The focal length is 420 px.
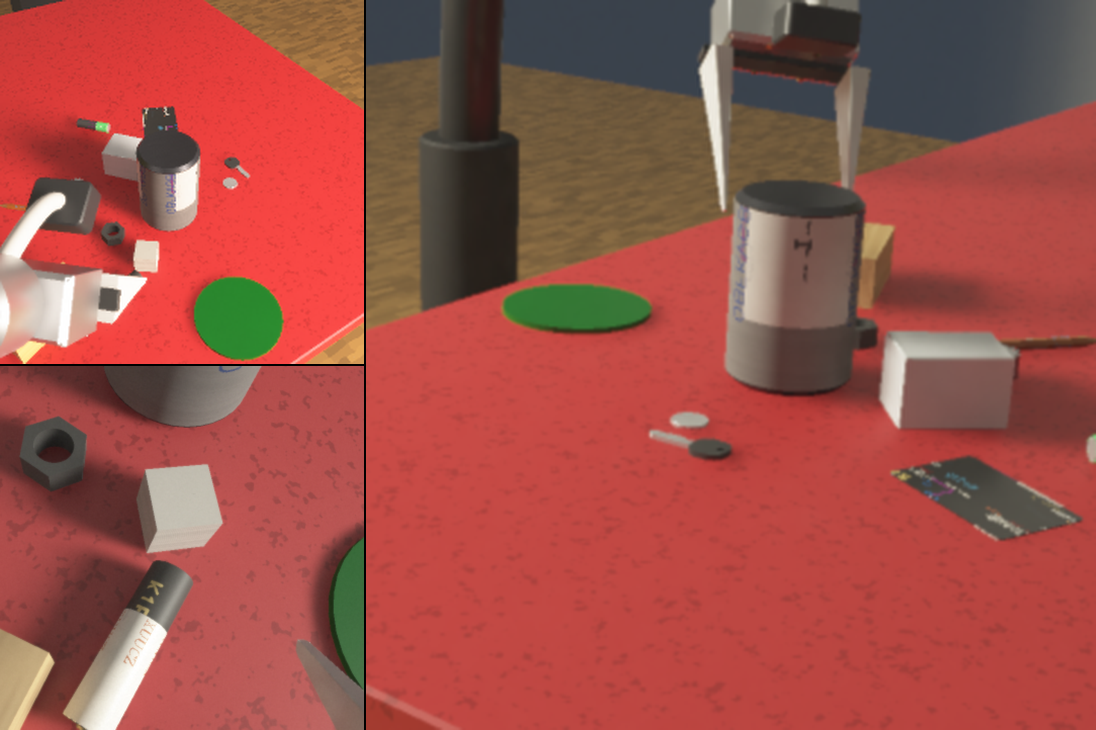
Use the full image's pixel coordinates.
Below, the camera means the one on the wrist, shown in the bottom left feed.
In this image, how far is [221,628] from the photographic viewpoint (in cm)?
17.4

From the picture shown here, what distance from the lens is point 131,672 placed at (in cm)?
14.3

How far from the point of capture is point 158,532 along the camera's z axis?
6.15 inches

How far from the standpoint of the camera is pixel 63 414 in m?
0.19

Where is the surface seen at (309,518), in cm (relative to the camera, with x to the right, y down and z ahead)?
(5.8, -1.4, 20.2)

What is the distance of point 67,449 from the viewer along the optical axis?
0.18 meters

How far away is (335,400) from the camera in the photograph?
0.23m

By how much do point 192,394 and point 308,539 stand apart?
0.271 ft

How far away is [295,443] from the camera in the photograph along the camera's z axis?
0.22 m

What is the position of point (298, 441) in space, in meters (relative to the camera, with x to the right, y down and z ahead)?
(0.057, -0.053, 0.217)

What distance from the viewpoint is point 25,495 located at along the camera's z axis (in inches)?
6.82

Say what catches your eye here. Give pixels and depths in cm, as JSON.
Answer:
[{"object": "nut", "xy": [49, 439], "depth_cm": 17.8}, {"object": "cube", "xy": [177, 508], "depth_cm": 15.9}, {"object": "battery", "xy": [129, 648], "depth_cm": 14.5}]
